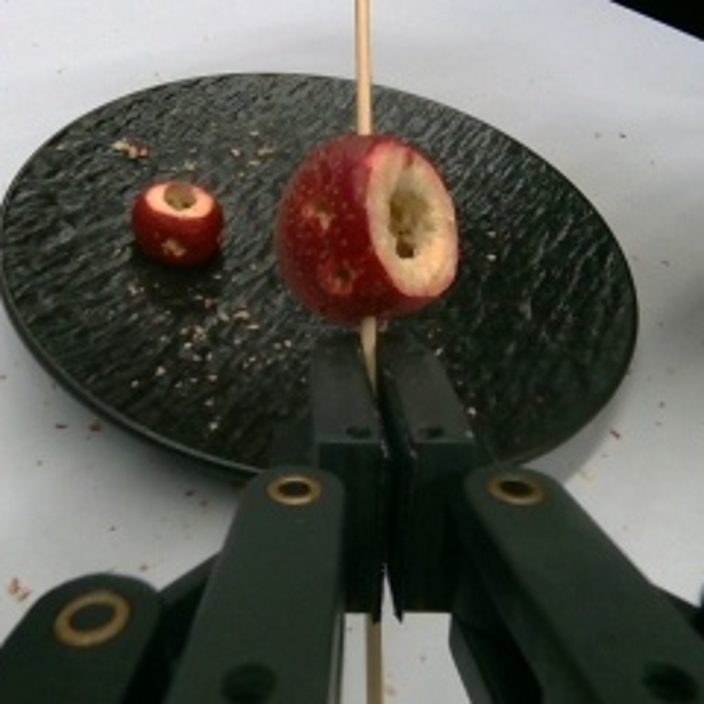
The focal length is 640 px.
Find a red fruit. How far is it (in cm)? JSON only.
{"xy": [365, 218], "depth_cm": 7.7}
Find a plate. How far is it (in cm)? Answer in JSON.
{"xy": [174, 344], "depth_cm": 18.2}
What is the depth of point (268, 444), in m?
0.156
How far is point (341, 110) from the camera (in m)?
0.278
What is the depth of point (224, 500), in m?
0.166
